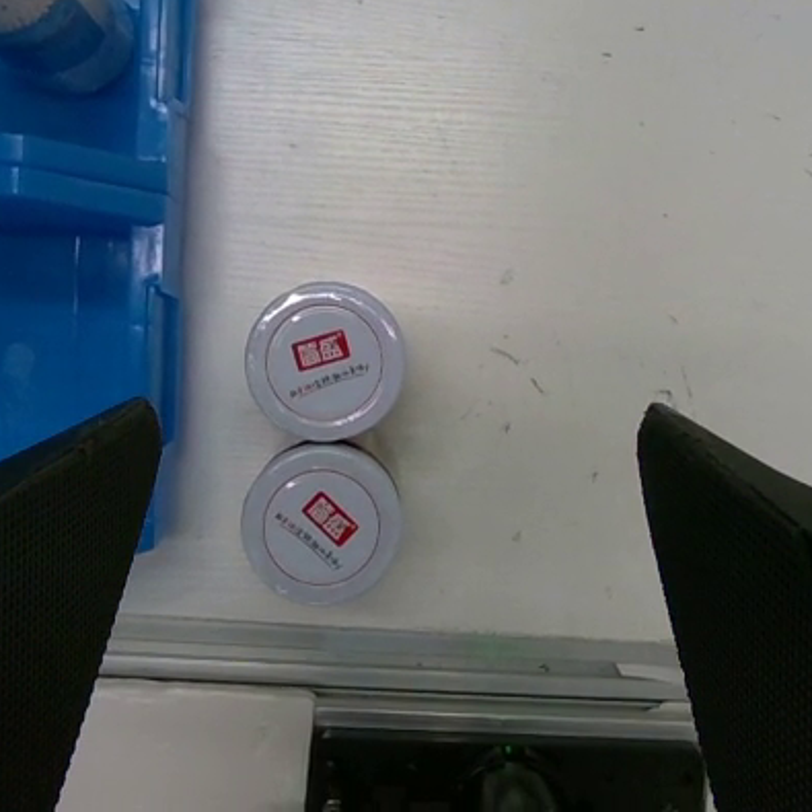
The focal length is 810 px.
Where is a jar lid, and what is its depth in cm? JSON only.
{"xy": [321, 512], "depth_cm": 30.6}
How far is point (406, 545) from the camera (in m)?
0.404
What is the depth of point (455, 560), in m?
0.405
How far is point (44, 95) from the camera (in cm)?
38.8
